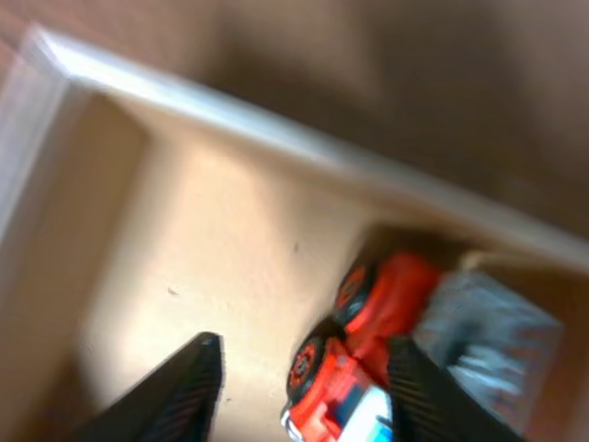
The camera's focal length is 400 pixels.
Operator: Please report the distance between the lens and pixel [328, 345]. Round it.
Robot: approx. 18 cm
Operator: Depth to pixel [271, 219], please. Round it.
Robot: approx. 21 cm
Operator: depth from camera for pixel [1, 243]
Round it.
Robot: approx. 20 cm
